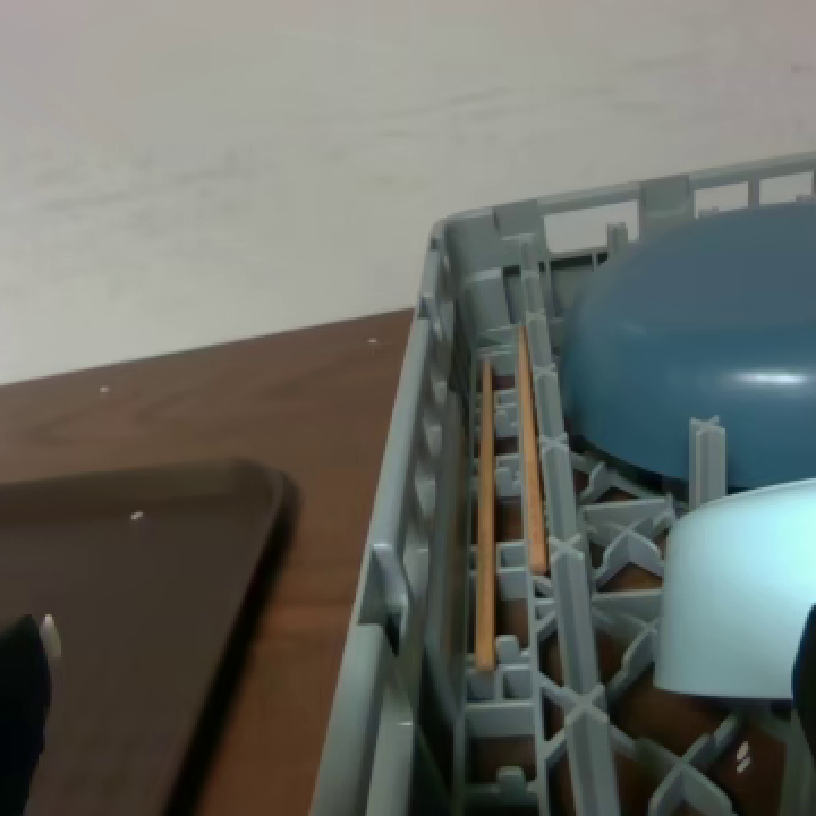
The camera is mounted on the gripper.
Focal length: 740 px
Image vertical correction to aim the jaws at the grey rack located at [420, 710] = down
left or right from the gripper to the large dark brown serving tray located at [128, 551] = left
the dark blue bowl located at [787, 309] left/right of gripper = right
the large dark brown serving tray offset from the gripper tips along pointing direction (mm) = 262
